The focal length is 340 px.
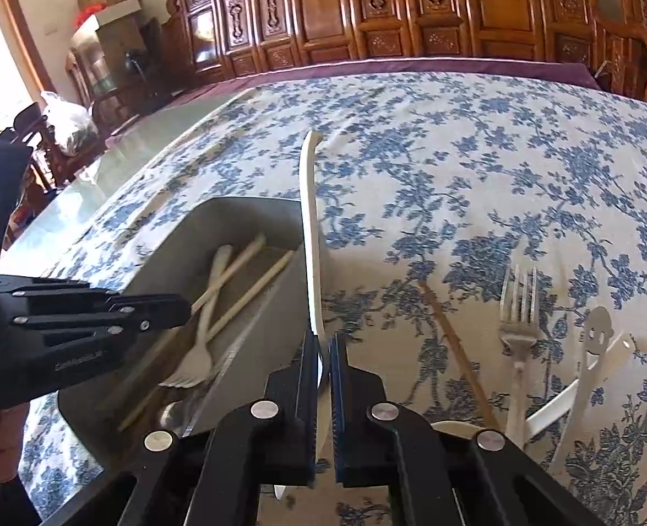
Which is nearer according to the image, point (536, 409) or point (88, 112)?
point (536, 409)

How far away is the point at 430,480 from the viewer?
0.183ft

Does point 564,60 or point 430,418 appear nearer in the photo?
point 430,418

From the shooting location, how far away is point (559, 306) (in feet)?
0.60

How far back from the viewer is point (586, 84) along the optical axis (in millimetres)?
643

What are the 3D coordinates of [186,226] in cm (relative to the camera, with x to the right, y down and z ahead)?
(-11.3, -3.0, 26.4)

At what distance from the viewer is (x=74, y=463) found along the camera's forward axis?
176 mm

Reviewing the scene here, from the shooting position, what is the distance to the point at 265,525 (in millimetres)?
139

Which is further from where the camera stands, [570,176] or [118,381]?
[570,176]

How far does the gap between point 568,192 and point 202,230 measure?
33.2 cm

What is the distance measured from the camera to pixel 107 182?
575mm

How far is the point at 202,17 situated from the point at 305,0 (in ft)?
2.11

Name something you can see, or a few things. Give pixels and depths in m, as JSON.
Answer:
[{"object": "tray", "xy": [238, 219], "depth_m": 0.280}, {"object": "table", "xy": [105, 186], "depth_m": 0.562}, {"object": "brown chopstick", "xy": [458, 357], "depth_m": 0.183}, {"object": "metal fork", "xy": [518, 313], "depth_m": 0.190}, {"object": "smiley-face metal utensil", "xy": [593, 346], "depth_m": 0.136}]

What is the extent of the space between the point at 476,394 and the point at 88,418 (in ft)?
0.83

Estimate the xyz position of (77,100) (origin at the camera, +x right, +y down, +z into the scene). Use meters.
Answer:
(-1.505, -0.993, 1.493)

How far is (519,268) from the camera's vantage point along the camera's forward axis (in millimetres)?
213

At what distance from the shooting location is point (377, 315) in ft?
0.72

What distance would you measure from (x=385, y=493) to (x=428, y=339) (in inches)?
3.76
